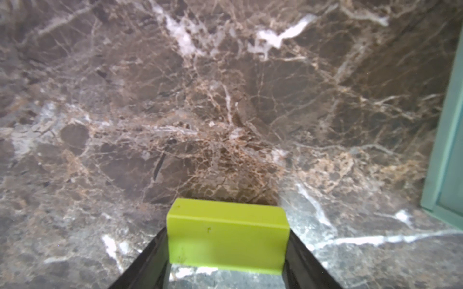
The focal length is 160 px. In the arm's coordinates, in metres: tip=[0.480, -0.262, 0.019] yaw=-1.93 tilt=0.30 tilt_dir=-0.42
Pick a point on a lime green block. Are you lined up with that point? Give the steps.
Lime green block: at (226, 239)
Going straight down, the gripper lands at: (226, 236)
Error right in the picture: about 0.000 m
Error up in the picture: about 0.009 m
Picture right, in the arm's axes = (cos(yaw), sin(yaw)) = (cos(-1.93), sin(-1.93)) = (-0.352, -0.936)
Picture up, in the arm's axes = (-sin(yaw), cos(yaw)) = (0.936, -0.352)
Move = error right * picture right + error up * picture up = 0.000 * (-0.352, -0.936) + 0.009 * (0.936, -0.352) = (0.008, -0.003) m
New position = tip + move = (0.480, -0.262) + (0.008, -0.003) = (0.488, -0.265) m
Length of the move = sqrt(0.008^2 + (-0.003)^2) = 0.009 m
Lined up (within 0.02 m)? 0.009 < 0.02, so yes
